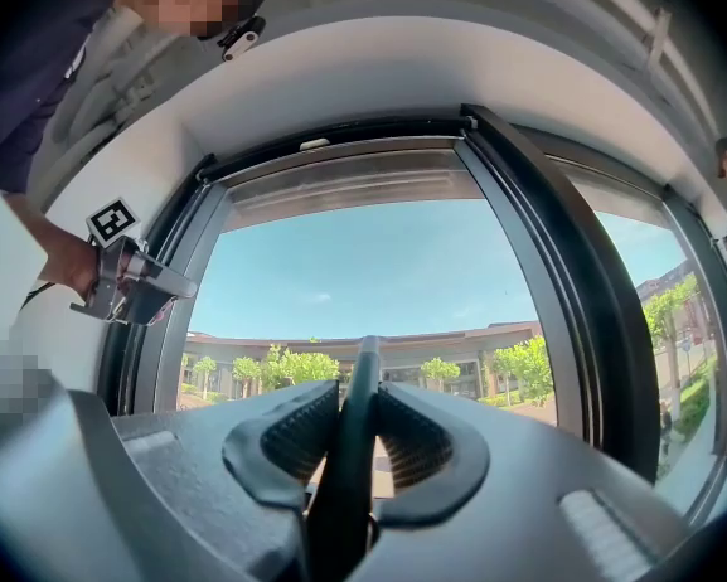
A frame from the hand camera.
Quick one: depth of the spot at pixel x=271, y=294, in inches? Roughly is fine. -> 15
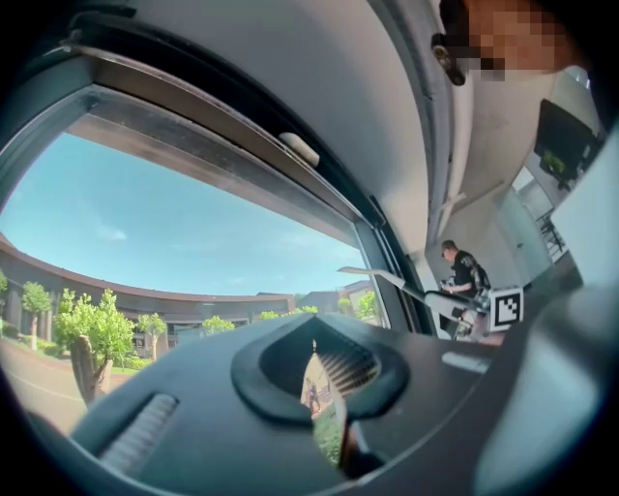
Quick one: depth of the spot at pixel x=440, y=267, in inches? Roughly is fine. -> 79
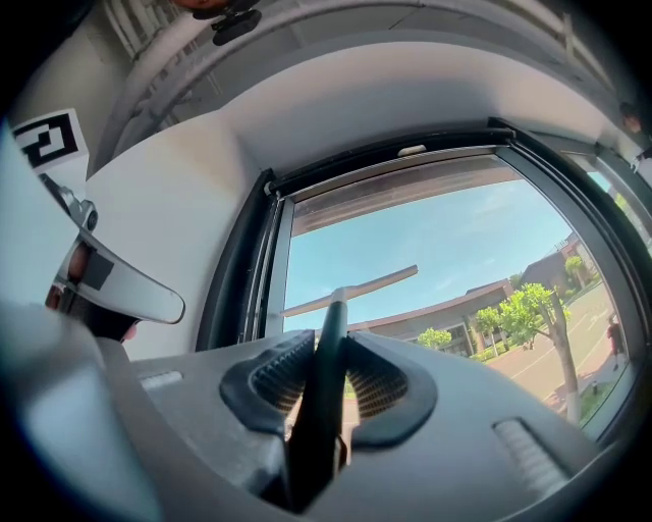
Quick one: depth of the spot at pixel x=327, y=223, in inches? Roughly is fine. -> 17
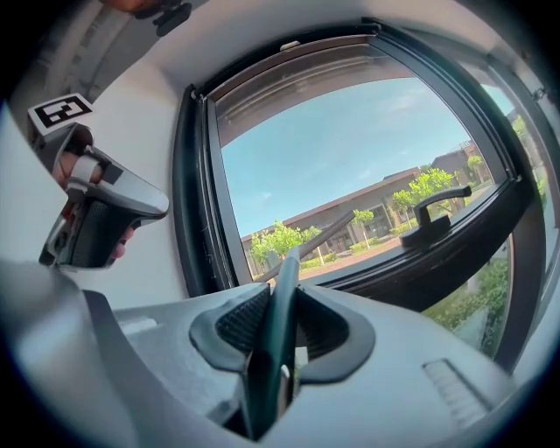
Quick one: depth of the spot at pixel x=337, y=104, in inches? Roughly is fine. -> 12
